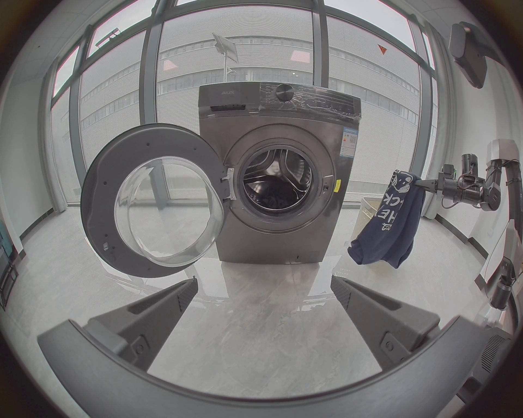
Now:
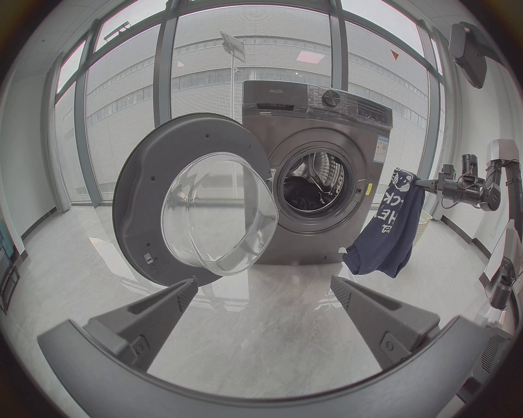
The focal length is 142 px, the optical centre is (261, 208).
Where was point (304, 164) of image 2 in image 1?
[277, 162]
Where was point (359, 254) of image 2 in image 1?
moved
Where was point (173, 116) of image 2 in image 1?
[159, 119]
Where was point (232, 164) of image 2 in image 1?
[178, 166]
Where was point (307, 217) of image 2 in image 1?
[273, 215]
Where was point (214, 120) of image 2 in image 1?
[155, 129]
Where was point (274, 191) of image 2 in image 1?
[235, 190]
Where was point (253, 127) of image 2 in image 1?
[208, 128]
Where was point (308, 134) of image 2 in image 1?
[263, 131]
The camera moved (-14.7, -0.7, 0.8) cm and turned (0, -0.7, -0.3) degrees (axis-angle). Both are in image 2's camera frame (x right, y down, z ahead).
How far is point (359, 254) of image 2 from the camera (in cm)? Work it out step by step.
Match in image 1: it moved, so can't triangulate
Depth ≈ 40.5 cm
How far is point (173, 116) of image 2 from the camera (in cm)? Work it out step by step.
Match in image 1: (159, 119)
Lens distortion: too large to triangulate
Depth ≈ 102.6 cm
